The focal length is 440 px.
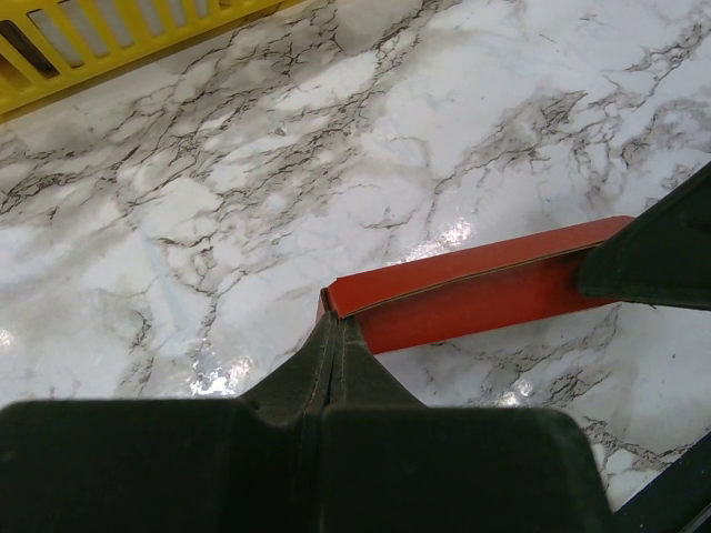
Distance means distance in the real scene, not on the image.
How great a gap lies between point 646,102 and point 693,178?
0.705ft

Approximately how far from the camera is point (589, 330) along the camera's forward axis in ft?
0.807

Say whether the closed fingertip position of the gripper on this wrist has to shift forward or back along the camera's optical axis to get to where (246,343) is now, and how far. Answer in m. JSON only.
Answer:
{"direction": "forward", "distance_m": 0.075}

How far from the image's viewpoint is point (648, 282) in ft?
0.438

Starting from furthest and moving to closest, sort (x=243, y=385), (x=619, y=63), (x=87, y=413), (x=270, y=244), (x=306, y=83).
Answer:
(x=619, y=63) → (x=306, y=83) → (x=270, y=244) → (x=243, y=385) → (x=87, y=413)

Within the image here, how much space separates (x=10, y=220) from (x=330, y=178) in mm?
173

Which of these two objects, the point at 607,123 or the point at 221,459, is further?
the point at 607,123

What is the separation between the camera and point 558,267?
0.528 feet

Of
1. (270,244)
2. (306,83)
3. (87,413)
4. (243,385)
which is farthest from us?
(306,83)

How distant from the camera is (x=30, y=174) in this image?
9.32 inches

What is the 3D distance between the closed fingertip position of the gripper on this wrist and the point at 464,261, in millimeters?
50

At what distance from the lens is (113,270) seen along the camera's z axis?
22.8 cm

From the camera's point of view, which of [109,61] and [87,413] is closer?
[87,413]

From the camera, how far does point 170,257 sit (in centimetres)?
23.3

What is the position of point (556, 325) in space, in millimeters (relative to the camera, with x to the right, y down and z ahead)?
(112, 31, 245)

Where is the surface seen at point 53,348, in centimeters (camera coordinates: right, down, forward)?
(-15.1, 3.8, 21.4)

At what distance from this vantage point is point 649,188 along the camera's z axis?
27.7 cm

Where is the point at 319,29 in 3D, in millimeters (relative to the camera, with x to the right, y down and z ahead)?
(-26, -160, 284)

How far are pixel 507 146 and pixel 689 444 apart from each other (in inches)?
7.79

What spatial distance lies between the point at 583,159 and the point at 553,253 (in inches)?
6.40

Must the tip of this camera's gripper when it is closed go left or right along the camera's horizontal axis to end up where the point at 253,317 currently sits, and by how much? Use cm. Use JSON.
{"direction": "left", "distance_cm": 4.9}

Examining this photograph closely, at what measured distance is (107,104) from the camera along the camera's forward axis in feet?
0.831

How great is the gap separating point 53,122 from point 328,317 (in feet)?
0.720

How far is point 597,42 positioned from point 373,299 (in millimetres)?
292

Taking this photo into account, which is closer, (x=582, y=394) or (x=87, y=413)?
(x=87, y=413)

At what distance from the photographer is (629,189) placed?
27.5 centimetres

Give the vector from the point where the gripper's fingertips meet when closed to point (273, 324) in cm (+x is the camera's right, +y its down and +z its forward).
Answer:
(-3.8, 0.9, 8.0)
